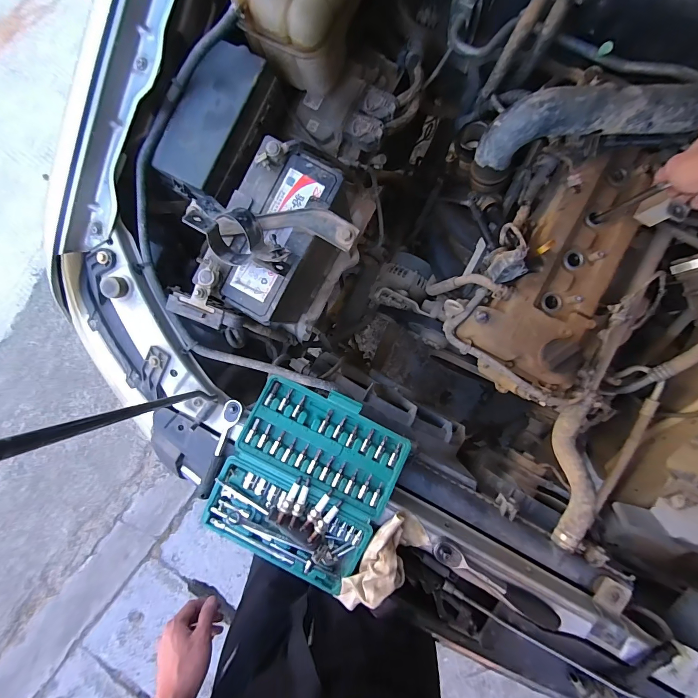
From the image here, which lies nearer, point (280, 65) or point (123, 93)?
point (123, 93)

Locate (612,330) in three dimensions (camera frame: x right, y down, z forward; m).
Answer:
(0.445, -0.032, 0.595)

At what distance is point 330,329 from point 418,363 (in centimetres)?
55.9

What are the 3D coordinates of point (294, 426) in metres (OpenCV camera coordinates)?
(-0.081, 0.115, 0.523)

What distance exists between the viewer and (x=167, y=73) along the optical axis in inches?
19.22

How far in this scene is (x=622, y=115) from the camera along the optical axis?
477 millimetres

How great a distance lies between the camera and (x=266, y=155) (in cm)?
46.5

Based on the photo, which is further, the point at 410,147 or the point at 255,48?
the point at 410,147

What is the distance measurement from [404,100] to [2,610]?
101.77 inches

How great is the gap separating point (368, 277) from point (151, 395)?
660mm

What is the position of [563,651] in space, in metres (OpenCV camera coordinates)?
(0.312, 0.439, 0.511)

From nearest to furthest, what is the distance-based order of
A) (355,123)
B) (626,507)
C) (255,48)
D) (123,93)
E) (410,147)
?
(123,93)
(255,48)
(355,123)
(626,507)
(410,147)

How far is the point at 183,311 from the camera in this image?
0.480 m

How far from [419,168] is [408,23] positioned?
0.429 metres

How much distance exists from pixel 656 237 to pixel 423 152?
2.191 ft

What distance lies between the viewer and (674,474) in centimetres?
65.8

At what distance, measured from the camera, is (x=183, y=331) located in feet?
1.761

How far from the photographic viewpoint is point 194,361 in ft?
1.787

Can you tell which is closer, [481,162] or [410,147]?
[481,162]

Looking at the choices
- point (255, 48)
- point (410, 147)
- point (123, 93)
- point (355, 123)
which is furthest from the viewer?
point (410, 147)

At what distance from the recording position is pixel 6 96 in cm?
154.0

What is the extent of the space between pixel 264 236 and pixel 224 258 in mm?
63

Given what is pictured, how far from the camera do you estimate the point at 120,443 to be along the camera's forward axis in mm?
1532
